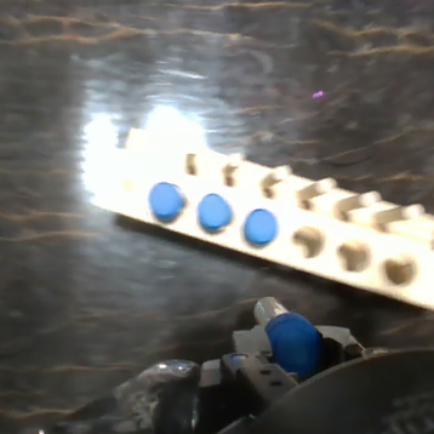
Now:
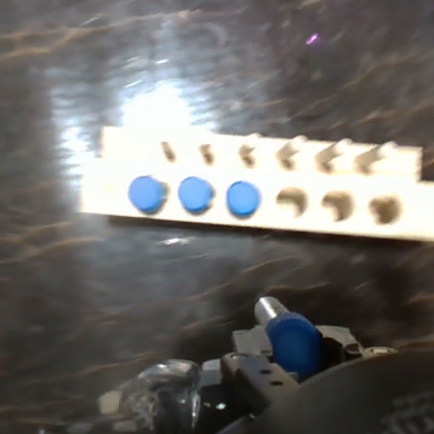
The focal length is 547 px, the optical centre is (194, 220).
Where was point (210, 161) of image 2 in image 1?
[230, 185]
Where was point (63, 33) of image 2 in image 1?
[112, 28]
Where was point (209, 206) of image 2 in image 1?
[224, 228]
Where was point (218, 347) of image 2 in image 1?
hidden
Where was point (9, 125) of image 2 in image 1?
[37, 104]
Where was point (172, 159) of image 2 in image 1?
[193, 174]
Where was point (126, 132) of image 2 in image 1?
[153, 137]
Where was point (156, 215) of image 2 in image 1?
[170, 225]
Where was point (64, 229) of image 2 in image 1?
[68, 220]
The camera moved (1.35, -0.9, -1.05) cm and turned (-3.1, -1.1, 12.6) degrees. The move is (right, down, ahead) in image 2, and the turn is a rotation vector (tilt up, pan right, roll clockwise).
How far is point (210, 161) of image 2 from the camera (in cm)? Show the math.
Same point in image 1: (230, 185)
Lens distortion: small
Corrected for the turn = (230, 185) rotated by (3.1, 1.1, -12.6) degrees = (229, 147)
Shift in x = 229 - 210 = 19 px
Pixels from centre = 229 - 194 = 35 px
Depth = (focal length * move right - pixels from centre * move ahead) / shift = (547 * 1.35 - 35 * (-1.05)) / 19 = (738.45 - (-36.75)) / 19 = 775.2 / 19 = 40.8 cm
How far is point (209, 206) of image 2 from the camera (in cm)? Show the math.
Same point in image 1: (224, 228)
Lens distortion: small
Corrected for the turn = (224, 228) rotated by (3.1, 1.1, -12.6) degrees = (232, 191)
Shift in x = 232 - 209 = 23 px
Pixels from centre = 232 - 194 = 38 px
Depth = (focal length * move right - pixels from centre * move ahead) / shift = (547 * 1.35 - 38 * (-1.05)) / 23 = (738.45 - (-39.9)) / 23 = 778.35 / 23 = 33.8 cm
